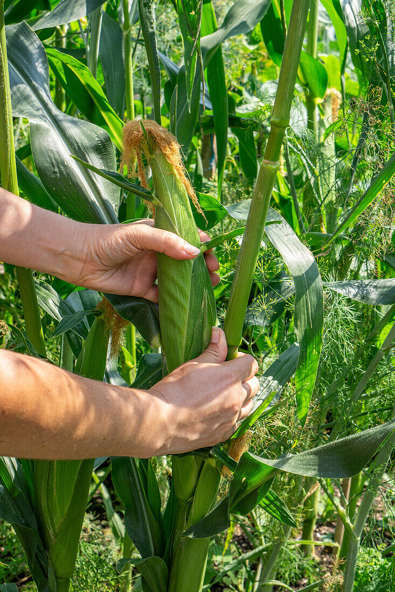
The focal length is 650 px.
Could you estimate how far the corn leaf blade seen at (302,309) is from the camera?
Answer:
50.7 centimetres
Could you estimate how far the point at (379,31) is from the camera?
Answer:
62.0 centimetres
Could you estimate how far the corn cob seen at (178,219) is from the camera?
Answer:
53.0 centimetres
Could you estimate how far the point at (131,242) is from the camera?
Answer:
53.7 centimetres
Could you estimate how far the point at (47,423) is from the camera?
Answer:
43.4 centimetres
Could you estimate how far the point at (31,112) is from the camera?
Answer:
60.7 centimetres
